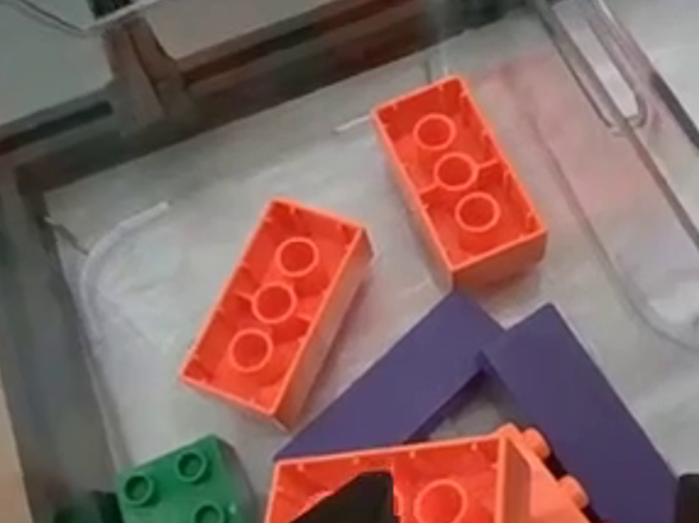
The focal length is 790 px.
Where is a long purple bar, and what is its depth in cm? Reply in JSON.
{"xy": [565, 402], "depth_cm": 22.0}
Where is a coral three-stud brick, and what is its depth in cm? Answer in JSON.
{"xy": [255, 358], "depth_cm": 23.8}
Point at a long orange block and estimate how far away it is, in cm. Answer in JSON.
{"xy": [463, 477], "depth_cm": 18.2}
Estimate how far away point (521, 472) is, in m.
0.19
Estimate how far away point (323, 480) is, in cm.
20.3
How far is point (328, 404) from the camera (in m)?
0.23
